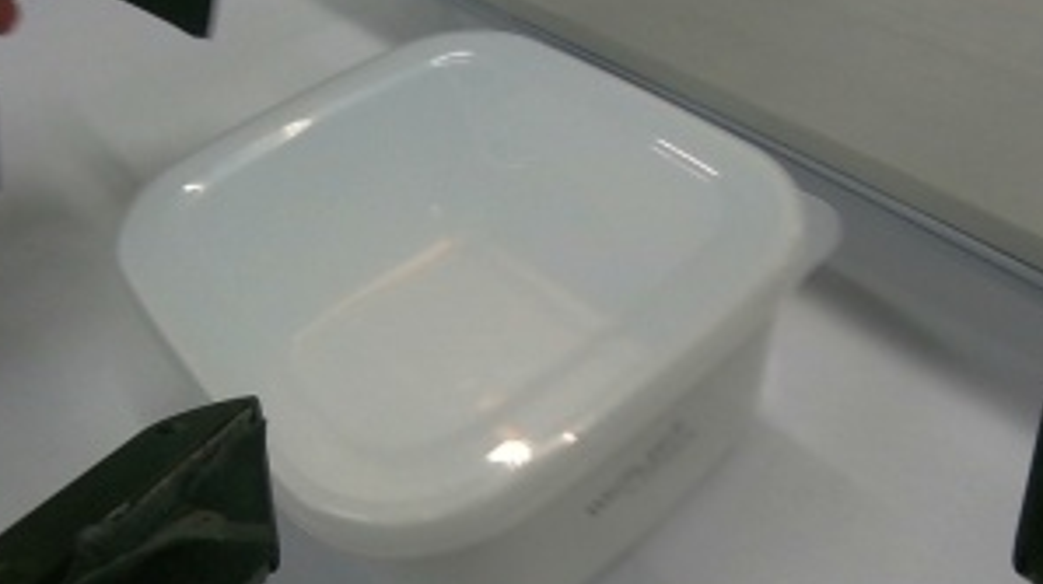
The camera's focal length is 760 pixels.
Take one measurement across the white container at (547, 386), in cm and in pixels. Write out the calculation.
Physical size: about 13.0 cm
Edges: (348, 73), (657, 518)
Size in the image = sqrt((657 - 348)^2 + (518 - 73)^2) = 542 px
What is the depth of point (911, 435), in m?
0.184
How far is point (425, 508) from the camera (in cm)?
11.3
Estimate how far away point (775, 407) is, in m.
0.193
